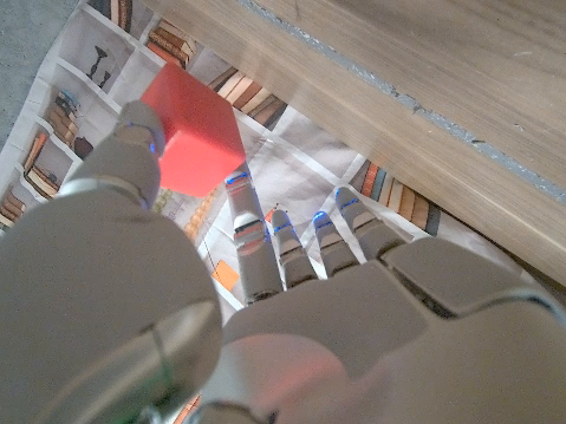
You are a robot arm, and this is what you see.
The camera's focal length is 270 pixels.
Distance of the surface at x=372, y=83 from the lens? Around 26.0 cm.
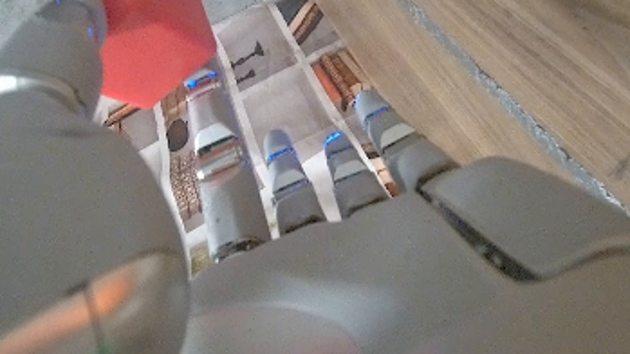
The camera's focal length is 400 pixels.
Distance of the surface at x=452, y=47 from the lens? Around 33.9 cm.
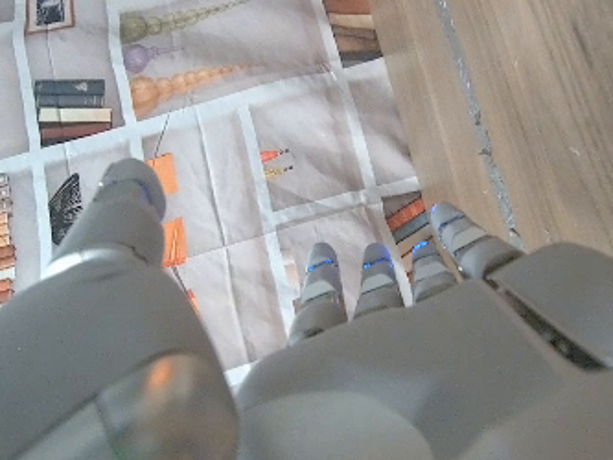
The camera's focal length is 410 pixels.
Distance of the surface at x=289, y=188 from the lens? Around 57.4 cm.
